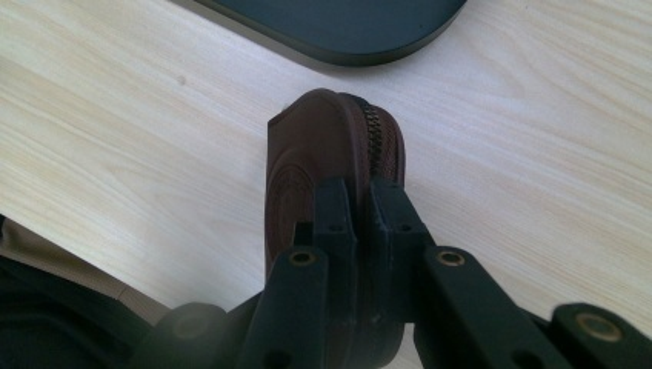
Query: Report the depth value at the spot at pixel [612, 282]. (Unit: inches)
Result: About 8.2 in
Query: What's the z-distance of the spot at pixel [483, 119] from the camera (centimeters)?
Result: About 20.9 cm
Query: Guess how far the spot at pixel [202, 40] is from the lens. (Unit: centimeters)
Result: About 22.3 cm
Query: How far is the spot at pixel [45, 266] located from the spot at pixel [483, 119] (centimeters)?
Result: About 39.3 cm
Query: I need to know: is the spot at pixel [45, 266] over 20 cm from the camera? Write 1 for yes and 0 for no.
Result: 1
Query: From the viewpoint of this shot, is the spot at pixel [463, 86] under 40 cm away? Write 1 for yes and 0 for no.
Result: 1
